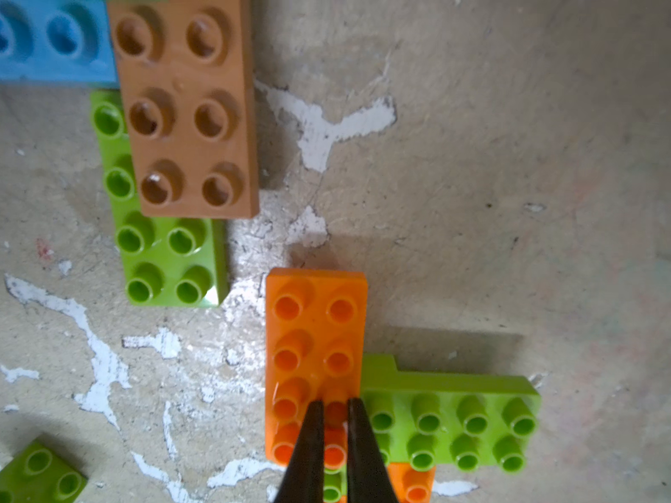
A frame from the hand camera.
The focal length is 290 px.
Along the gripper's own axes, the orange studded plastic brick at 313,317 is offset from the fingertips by 6 mm to the left, 33 mm up and 7 mm forward.
